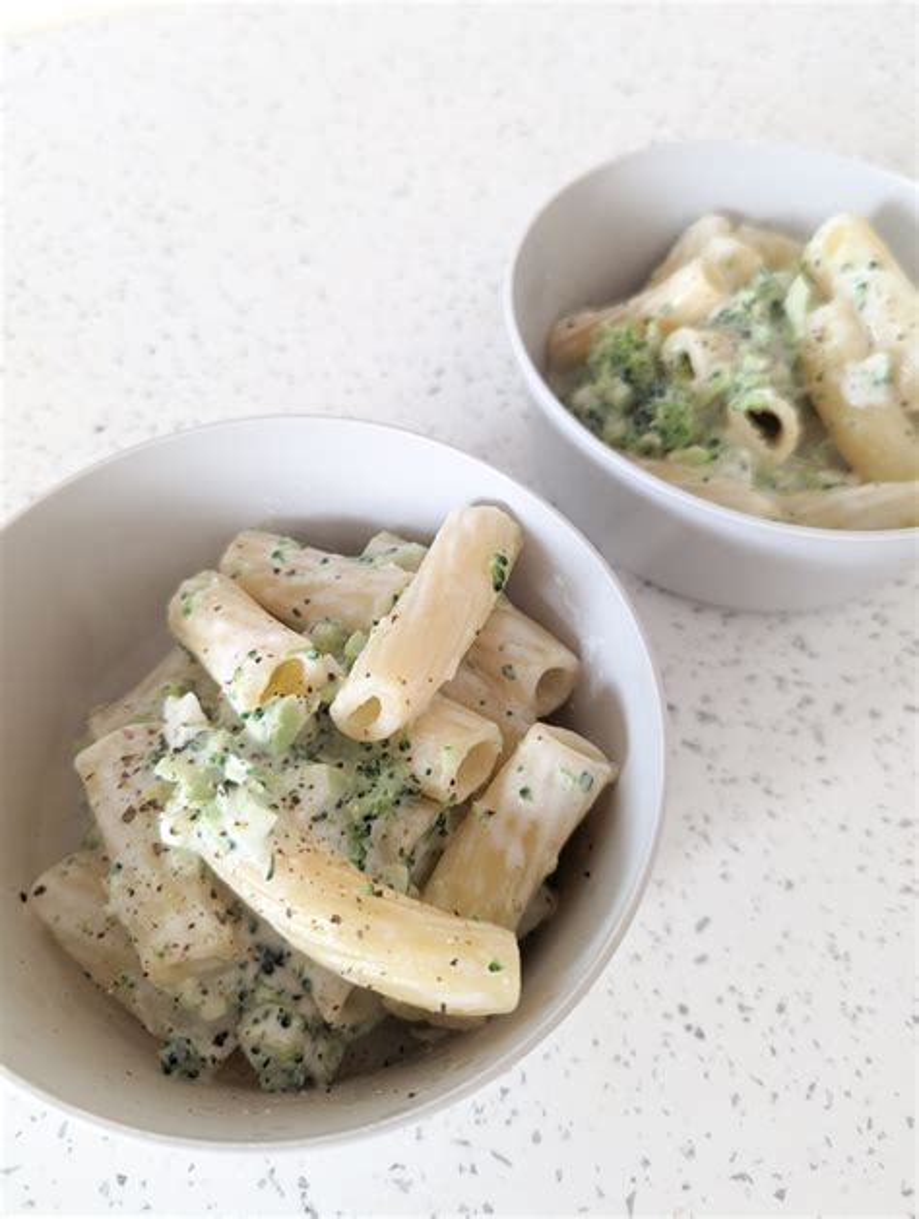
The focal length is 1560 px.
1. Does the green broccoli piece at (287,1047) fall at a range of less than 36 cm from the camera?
Yes
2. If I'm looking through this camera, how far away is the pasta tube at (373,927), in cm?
24.2 cm
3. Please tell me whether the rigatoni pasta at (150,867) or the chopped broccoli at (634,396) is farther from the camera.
The chopped broccoli
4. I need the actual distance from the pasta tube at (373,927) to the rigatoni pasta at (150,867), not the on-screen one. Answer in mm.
41 mm
